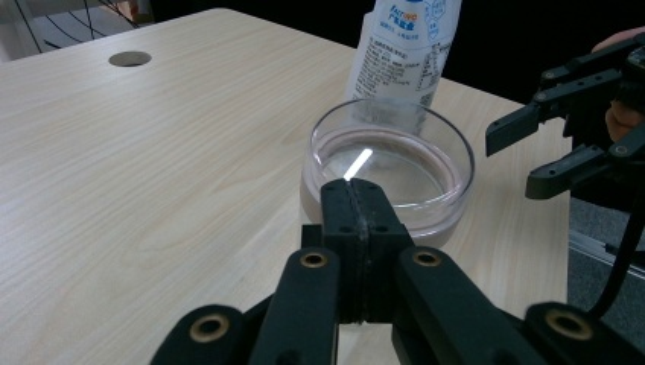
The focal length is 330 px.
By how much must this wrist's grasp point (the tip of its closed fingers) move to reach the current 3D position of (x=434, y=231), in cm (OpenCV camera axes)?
(3.4, 1.1, 1.4)

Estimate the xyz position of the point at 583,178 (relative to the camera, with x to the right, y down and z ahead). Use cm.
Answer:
(15.1, -0.2, 18.9)

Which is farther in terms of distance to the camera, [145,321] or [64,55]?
[64,55]

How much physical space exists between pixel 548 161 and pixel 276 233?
12.01 inches

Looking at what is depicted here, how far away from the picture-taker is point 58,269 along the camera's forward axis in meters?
0.203

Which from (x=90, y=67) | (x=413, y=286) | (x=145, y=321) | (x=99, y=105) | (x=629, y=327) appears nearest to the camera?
(x=413, y=286)

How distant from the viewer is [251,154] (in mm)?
306

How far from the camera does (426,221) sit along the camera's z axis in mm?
125

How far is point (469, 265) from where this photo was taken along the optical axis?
242mm

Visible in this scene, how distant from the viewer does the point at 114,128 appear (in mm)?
310

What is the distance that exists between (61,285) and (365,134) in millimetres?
200

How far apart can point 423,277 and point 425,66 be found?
0.199 meters

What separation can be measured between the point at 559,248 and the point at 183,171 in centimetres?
31.5

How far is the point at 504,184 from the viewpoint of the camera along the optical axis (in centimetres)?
31.6

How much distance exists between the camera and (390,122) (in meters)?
0.176

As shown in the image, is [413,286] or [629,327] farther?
[629,327]

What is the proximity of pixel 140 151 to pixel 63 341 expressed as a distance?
164mm

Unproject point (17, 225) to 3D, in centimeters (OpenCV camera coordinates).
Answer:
(-20.7, 2.9, 22.2)

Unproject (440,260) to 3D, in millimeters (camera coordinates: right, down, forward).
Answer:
(25, 17, 71)

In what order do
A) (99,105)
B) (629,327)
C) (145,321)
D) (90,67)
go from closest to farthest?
(145,321)
(99,105)
(90,67)
(629,327)

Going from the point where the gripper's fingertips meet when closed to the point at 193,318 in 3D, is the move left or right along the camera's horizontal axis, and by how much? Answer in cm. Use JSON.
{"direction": "left", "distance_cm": 3.3}

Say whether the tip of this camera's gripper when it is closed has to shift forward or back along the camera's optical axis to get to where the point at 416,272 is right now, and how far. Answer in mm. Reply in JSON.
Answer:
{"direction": "back", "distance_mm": 46}

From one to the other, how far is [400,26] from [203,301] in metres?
0.214

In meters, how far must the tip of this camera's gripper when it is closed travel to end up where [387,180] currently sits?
0.060

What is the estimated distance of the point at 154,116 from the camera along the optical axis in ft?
1.087

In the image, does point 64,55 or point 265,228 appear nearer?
point 265,228

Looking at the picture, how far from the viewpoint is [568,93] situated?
0.212 meters
